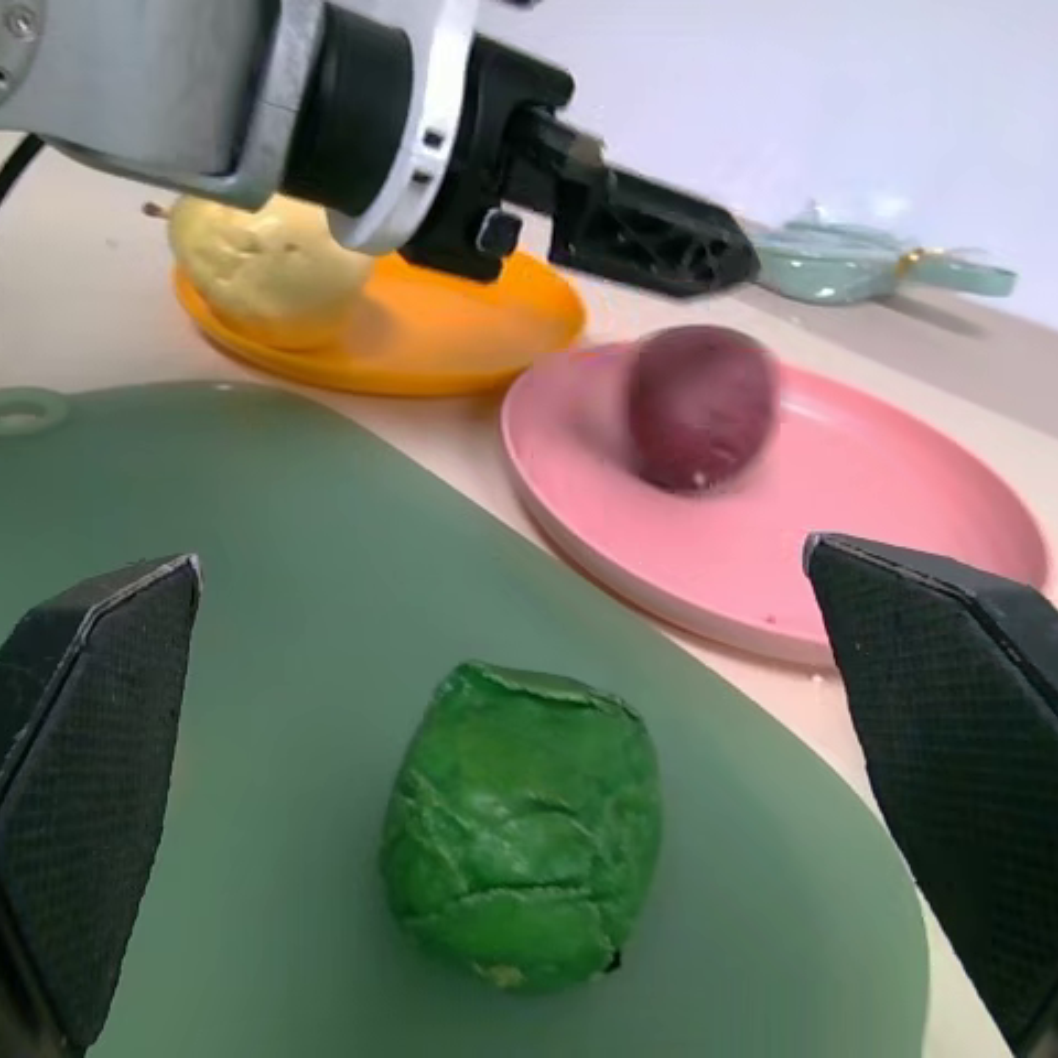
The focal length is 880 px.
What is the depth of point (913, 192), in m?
0.63
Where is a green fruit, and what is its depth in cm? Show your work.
Position in the image: (519, 821)
Opposite edges: (472, 971), (578, 681)
Size in the image = sqrt((578 - 472)**2 + (971 - 681)**2) = 309 px
Actual size ~ 5.7 cm
Depth = focal length * actual size / size in the image = 880 * 5.7 / 309 = 16.2 cm
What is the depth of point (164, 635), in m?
0.09
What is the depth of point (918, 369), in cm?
49.2
